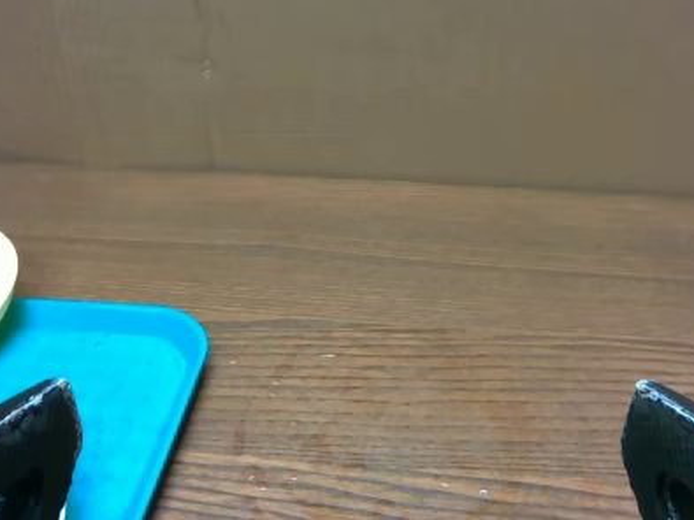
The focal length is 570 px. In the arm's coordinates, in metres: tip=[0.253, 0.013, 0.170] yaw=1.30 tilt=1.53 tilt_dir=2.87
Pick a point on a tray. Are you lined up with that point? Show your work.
Tray: at (125, 362)
Spot straight below the gripper: below the image
Gap right in the image ≈ -0.136 m
Gap up in the image ≈ 0.204 m
Image right, in the arm's axes = (cos(yaw), sin(yaw)) = (cos(1.30), sin(1.30)) = (0.267, 0.964)
Image up, in the arm's axes = (-sin(yaw), cos(yaw)) = (-0.964, 0.267)
Move = gap right × image right + gap up × image up = -0.136 × (0.267, 0.964) + 0.204 × (-0.964, 0.267) = (-0.233, -0.077) m
Goal = tip + move = (0.253, 0.013) + (-0.233, -0.077) = (0.020, -0.064) m
Length of the move = √((-0.233)² + (-0.077)²) = 0.245 m
Lined up (within 0.02 m)? 0.245 ≥ 0.02, so no
